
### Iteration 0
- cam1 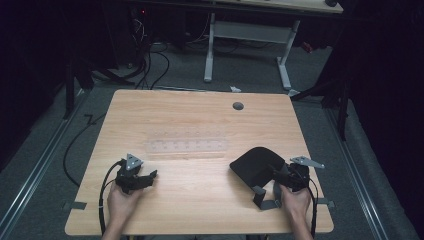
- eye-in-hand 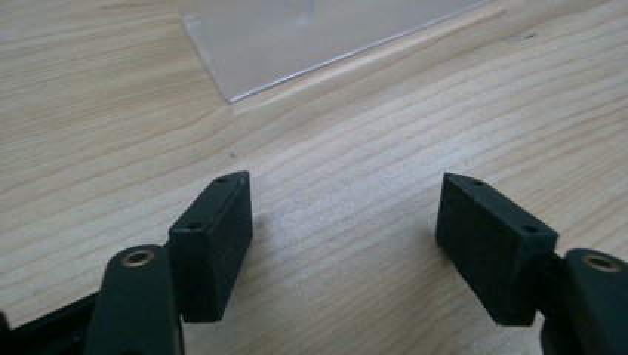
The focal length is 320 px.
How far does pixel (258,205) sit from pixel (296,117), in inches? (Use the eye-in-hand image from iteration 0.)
1.6 inches

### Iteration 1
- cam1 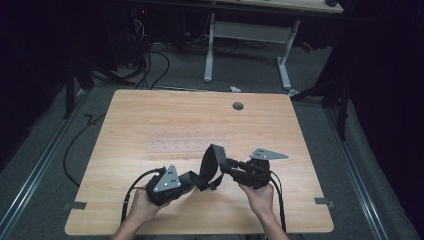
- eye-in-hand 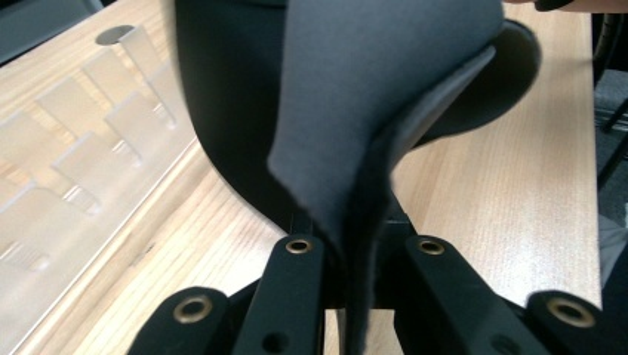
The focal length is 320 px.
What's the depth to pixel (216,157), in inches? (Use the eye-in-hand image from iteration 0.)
4.8 inches
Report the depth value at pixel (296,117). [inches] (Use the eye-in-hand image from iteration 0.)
5.2 inches
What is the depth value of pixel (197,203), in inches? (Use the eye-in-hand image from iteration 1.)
8.9 inches
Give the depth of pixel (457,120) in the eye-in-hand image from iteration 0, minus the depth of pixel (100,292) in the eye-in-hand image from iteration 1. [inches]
-2.4 inches
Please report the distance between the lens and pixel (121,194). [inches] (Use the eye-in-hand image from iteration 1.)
8.4 inches
